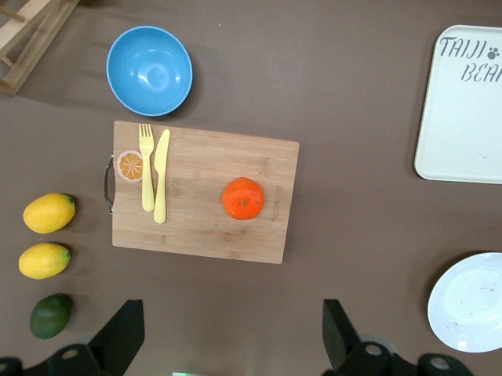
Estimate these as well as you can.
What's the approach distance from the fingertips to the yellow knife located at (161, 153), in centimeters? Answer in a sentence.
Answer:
The approach-axis offset between the TCP and the yellow knife located at (161, 153) is 38.5 cm.
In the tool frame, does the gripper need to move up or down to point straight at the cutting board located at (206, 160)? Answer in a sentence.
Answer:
In the gripper's frame, pointing straight at the cutting board located at (206, 160) requires the gripper to move up.
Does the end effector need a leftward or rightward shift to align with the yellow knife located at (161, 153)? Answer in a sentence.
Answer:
The yellow knife located at (161, 153) is positioned to the gripper's left.
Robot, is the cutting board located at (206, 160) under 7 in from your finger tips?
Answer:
Nope
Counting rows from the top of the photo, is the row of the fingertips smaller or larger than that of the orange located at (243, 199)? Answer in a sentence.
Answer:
The row number is larger for the fingertips.
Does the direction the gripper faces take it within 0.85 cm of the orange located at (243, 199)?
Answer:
Nope
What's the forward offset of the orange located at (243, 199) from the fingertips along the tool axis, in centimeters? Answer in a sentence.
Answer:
Depth-wise, along the approach, the orange located at (243, 199) lies in front of the fingers by 34.3 cm.
